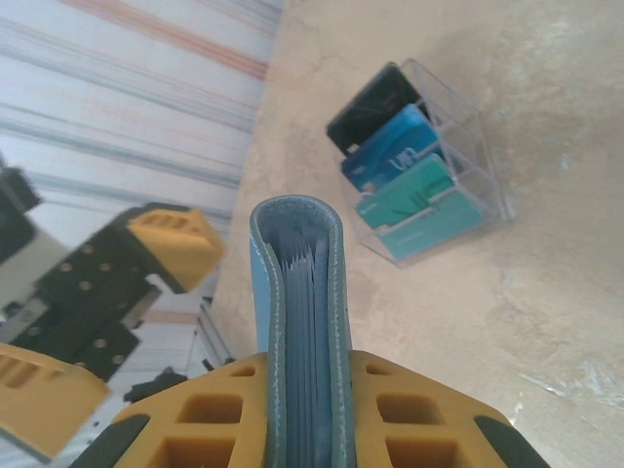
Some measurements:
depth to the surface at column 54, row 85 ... 0.606 m
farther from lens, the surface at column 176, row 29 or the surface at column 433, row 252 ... the surface at column 176, row 29
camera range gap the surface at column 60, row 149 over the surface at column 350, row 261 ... 0.235 m
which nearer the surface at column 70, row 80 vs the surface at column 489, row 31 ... the surface at column 489, row 31
